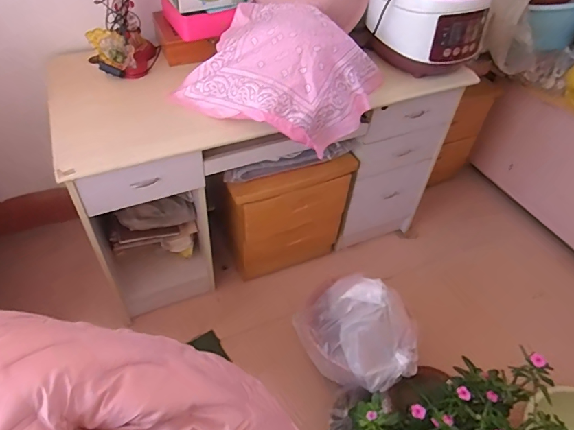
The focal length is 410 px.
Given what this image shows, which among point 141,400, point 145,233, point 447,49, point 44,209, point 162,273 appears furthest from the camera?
point 44,209

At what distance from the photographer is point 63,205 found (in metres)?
1.72

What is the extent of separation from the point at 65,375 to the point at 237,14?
1.14 metres

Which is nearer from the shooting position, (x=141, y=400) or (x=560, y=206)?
(x=141, y=400)

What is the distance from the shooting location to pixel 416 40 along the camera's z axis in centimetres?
112.7

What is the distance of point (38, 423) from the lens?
262mm

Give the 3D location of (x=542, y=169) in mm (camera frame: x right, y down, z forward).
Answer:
(1019, -186, 1740)

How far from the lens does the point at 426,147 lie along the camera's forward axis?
1419mm

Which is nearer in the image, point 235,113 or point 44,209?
point 235,113

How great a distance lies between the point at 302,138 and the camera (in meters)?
1.05

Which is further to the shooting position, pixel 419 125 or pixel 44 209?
pixel 44 209

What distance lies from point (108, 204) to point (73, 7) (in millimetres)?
629

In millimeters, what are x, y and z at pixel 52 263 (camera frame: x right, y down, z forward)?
(-1042, 214, 1775)

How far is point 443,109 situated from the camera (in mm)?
1319

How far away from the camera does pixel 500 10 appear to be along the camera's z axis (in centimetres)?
135.3

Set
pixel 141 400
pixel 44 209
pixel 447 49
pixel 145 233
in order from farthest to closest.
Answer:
pixel 44 209 > pixel 145 233 > pixel 447 49 > pixel 141 400

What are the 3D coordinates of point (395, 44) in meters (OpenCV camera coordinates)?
(0.305, -0.485, 1.176)

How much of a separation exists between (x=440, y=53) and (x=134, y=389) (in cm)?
114.7

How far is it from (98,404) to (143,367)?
3.8cm

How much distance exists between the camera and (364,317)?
1.15 m

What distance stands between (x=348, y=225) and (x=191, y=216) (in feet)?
2.00

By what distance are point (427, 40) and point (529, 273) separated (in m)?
1.10

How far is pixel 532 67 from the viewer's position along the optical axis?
1.55 m
